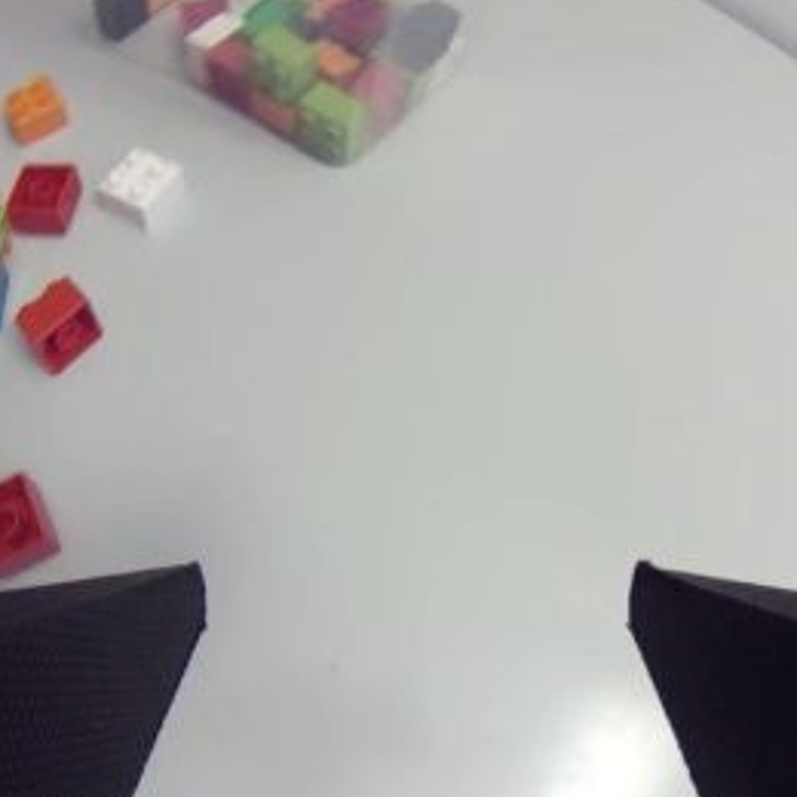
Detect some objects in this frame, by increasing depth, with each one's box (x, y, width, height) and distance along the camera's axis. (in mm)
1. red toy brick: [15, 276, 86, 98], 267 mm
2. orange toy brick: [313, 40, 49, 49], 294 mm
3. red toy brick: [6, 162, 74, 74], 304 mm
4. white toy brick: [95, 147, 89, 86], 311 mm
5. lime green toy brick: [248, 25, 71, 79], 312 mm
6. white toy brick: [184, 12, 58, 71], 314 mm
7. orange toy brick: [3, 77, 64, 67], 327 mm
8. lime green toy brick: [297, 83, 71, 83], 329 mm
9. red toy brick: [205, 37, 43, 73], 330 mm

